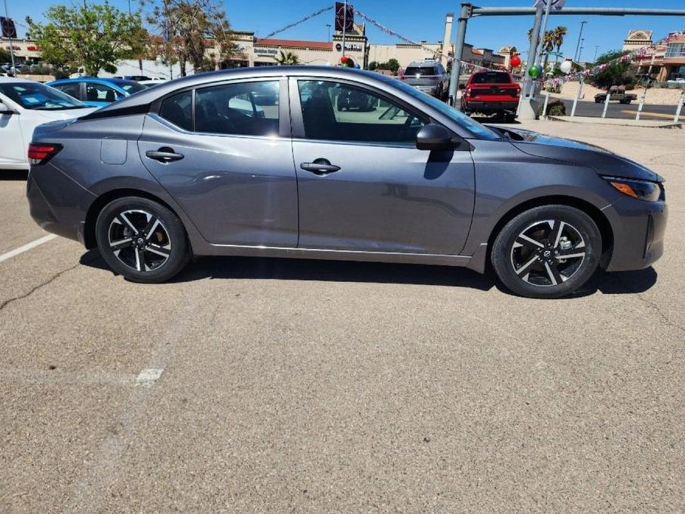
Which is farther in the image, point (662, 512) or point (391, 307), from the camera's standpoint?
point (391, 307)

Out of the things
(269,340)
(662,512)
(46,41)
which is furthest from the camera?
(46,41)

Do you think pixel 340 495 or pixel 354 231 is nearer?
pixel 340 495

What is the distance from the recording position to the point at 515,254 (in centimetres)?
352

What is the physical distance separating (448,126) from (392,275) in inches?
52.0

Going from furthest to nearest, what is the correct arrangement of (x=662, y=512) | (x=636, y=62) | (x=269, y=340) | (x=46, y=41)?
1. (x=636, y=62)
2. (x=46, y=41)
3. (x=269, y=340)
4. (x=662, y=512)

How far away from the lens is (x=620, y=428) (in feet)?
7.53

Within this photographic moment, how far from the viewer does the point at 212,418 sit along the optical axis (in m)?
2.33

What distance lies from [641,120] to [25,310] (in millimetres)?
24692

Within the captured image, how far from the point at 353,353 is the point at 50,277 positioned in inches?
107

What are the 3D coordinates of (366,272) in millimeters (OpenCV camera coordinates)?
(208, 133, 4116)

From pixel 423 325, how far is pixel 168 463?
5.93 ft

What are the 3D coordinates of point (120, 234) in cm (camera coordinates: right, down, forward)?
(-175, -18, 377)

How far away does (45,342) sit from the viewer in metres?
2.98

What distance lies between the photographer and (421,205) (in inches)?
132

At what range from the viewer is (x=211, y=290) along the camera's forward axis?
3.74 meters

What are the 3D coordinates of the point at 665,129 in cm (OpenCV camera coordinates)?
(1227, -486, 1817)

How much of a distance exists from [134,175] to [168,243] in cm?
57

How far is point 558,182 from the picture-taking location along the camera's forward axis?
329 centimetres

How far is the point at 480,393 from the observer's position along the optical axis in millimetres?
2547

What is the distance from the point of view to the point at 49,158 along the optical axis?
369 cm

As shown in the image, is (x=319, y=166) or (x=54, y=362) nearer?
(x=54, y=362)

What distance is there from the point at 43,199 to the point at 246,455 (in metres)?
2.90
